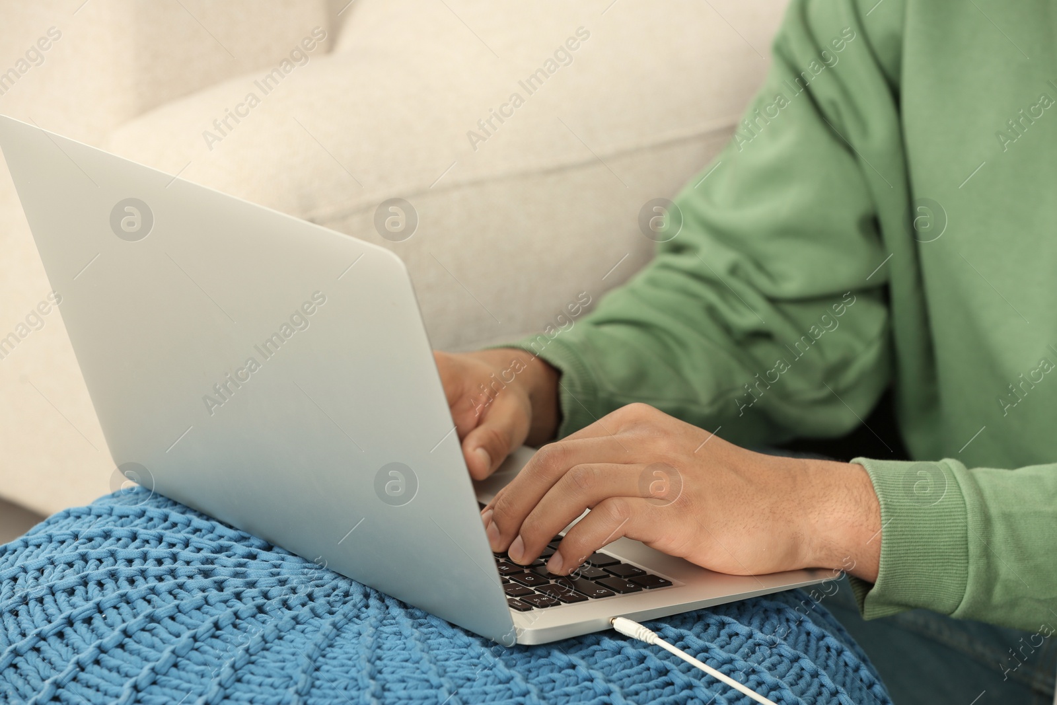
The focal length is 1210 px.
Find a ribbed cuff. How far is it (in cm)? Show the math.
Pixel: (917, 540)
Endpoints: (913, 608), (919, 462)
Apparent span = sqrt((919 - 913)^2 + (608 - 462)^2) = 146 px
Actual span ≈ 8.0 cm
Depth = focal length * actual span / apparent span = 1210 * 8.0 / 146 = 66.3 cm
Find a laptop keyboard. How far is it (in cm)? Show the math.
Pixel: (573, 585)
Endpoints: (503, 583), (670, 581)
Apparent span = sqrt((670 - 503)^2 + (583 - 581)^2) = 167 px
Actual span ≈ 8.5 cm
Depth = focal length * actual span / apparent span = 1210 * 8.5 / 167 = 61.6 cm
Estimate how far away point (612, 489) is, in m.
0.626
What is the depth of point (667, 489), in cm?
64.1
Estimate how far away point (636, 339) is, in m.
0.907
